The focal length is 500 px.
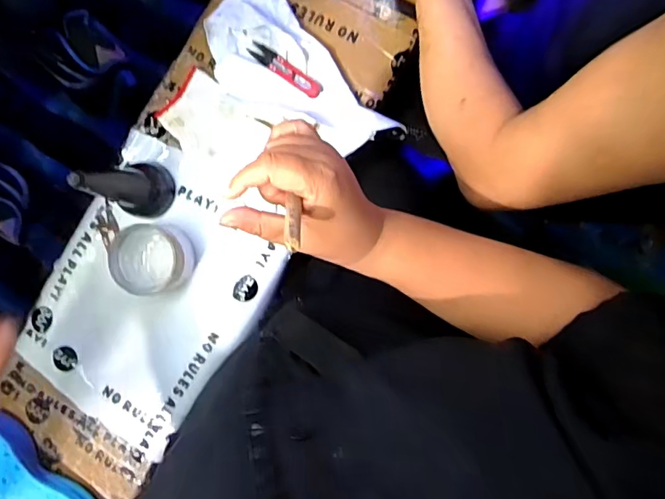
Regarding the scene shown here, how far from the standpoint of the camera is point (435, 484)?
268 millimetres

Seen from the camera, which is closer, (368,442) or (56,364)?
(368,442)

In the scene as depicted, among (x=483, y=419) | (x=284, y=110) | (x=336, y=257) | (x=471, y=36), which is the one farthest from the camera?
(x=284, y=110)

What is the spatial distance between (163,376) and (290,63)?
1.355 ft

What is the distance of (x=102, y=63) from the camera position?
63.8cm

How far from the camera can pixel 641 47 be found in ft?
1.117

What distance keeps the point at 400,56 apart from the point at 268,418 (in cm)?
44.9

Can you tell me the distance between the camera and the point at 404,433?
11.45 inches

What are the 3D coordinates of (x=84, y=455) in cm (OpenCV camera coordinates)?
(-31.6, 26.2, 63.2)

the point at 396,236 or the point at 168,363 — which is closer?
the point at 396,236

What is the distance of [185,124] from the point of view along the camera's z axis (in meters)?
0.593

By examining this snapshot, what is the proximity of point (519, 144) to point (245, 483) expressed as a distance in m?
0.336

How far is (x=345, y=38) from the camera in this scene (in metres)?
0.588

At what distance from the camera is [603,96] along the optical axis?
36.5 centimetres

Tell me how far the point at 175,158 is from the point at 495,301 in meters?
0.420

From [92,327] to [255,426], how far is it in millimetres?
414

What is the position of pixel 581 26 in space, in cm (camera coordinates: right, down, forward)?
(28.4, -25.6, 57.4)

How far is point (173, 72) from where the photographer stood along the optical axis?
24.16 inches

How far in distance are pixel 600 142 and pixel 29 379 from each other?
0.695m

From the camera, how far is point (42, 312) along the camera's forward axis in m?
0.628

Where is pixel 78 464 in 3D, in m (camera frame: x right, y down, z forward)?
(-0.325, 0.273, 0.633)

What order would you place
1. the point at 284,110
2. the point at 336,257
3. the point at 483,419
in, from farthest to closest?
the point at 284,110 → the point at 336,257 → the point at 483,419

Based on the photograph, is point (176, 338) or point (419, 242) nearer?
point (419, 242)
